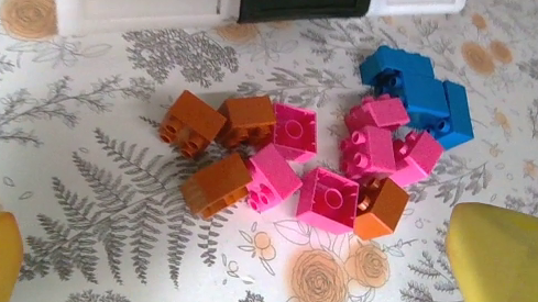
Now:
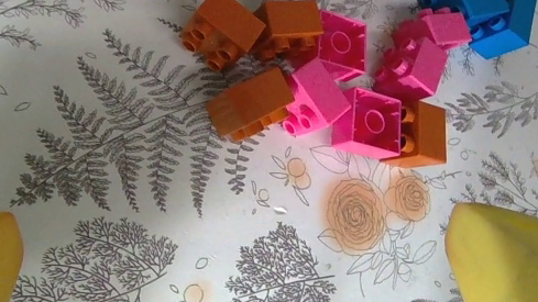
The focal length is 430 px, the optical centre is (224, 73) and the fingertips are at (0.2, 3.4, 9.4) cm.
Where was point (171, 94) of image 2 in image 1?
[151, 179]
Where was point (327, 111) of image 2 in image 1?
[281, 188]
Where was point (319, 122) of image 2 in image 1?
[275, 198]
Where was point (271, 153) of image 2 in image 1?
[239, 228]
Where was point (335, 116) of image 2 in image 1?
[288, 193]
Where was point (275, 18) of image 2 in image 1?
[235, 112]
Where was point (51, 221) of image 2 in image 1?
[46, 294]
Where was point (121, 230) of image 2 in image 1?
[107, 301]
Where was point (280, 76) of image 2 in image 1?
[239, 160]
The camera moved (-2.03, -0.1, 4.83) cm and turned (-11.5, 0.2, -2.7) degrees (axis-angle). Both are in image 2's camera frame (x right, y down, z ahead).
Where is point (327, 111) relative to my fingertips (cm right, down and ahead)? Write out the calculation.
In image 1: (281, 188)
Lens distortion: small
Without the rotation = (281, 188) rotated by (11.5, -0.2, 2.7) degrees = (274, 102)
Parallax in x = 274 - 327 = -53 px
Pixels from centre = 274 - 224 = 50 px
Depth = (focal length * move right - pixels from centre * move ahead) / parallax = (430 * (-2.03) - 50 * 4.83) / (-53) = (-872.9 - 241.5) / (-53) = -1114.4 / (-53) = 21.0 cm
Right of the camera = (x - centre x) * depth / focal length = (327 - 224) * 21.0 / 430 = 5.0 cm
Down from the camera = (y - centre y) * depth / focal length = (111 - 73) * 21.0 / 430 = 1.9 cm
Offset = (right, down, depth) - fingertips = (5.0, 1.9, 21.0) - (0.2, 3.4, 9.4) = (4.8, -1.5, 11.6) cm
Would closing now pinch that exact spot? no
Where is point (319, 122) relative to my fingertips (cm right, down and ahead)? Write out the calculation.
In image 1: (275, 198)
Lens distortion: small
Without the rotation = (275, 198) rotated by (11.5, -0.2, 2.7) degrees = (268, 111)
Parallax in x = 268 - 319 = -51 px
Pixels from centre = 268 - 224 = 44 px
Depth = (focal length * move right - pixels from centre * move ahead) / parallax = (430 * (-2.03) - 44 * 4.83) / (-51) = (-872.9 - 212.52) / (-51) = -1085.42 / (-51) = 21.3 cm
Right of the camera = (x - centre x) * depth / focal length = (319 - 224) * 21.3 / 430 = 4.7 cm
Down from the camera = (y - centre y) * depth / focal length = (122 - 73) * 21.3 / 430 = 2.4 cm
Offset = (right, down, depth) - fingertips = (4.7, 2.4, 21.3) - (0.2, 3.4, 9.4) = (4.5, -1.0, 11.9) cm
Would closing now pinch that exact spot? no
